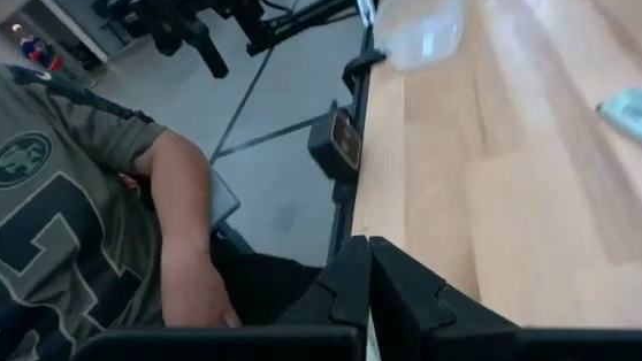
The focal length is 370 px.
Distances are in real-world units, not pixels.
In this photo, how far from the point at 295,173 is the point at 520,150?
1.607 meters

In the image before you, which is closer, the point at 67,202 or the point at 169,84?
the point at 67,202

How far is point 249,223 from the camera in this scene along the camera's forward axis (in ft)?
5.767

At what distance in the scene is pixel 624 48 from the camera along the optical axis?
0.274 m

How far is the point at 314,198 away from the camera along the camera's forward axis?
64.45 inches

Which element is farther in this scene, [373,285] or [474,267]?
[474,267]

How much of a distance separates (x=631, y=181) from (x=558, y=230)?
0.050 meters

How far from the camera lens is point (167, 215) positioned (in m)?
0.517

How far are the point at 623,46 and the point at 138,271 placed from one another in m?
0.599

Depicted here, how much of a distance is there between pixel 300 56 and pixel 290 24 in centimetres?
225.1

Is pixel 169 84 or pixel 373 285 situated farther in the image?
pixel 169 84

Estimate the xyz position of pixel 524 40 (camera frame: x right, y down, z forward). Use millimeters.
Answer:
(188, -129, 340)

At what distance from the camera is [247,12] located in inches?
26.58

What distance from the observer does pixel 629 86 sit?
0.250m

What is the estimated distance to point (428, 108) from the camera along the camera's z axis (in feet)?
1.135

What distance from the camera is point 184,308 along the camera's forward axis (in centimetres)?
42.7

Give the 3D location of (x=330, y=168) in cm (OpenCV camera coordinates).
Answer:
(0.9, -1.0, 32.5)

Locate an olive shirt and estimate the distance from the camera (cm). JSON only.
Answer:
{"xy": [53, 209], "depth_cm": 48.1}
